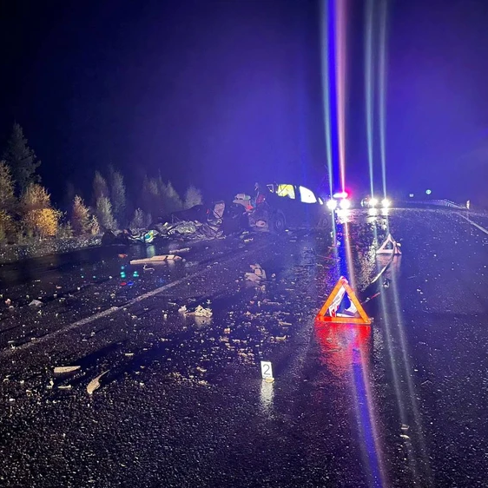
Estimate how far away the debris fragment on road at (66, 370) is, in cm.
503.9
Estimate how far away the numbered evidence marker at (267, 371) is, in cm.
473.4
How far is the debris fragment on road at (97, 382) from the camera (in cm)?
459.0
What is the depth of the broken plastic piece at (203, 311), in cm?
728.1
